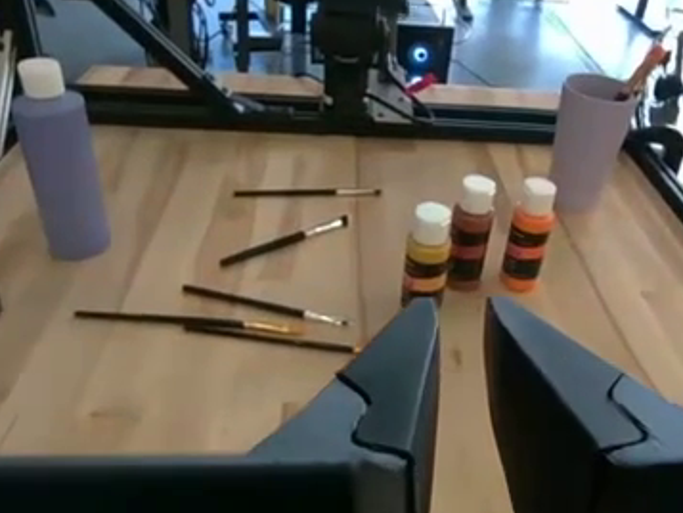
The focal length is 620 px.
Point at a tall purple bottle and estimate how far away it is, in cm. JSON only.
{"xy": [48, 110], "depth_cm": 45.3}
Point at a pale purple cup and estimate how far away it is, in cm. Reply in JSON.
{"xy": [594, 115], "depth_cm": 60.6}
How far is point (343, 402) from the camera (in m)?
0.068
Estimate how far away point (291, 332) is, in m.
0.474
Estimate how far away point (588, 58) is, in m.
3.522
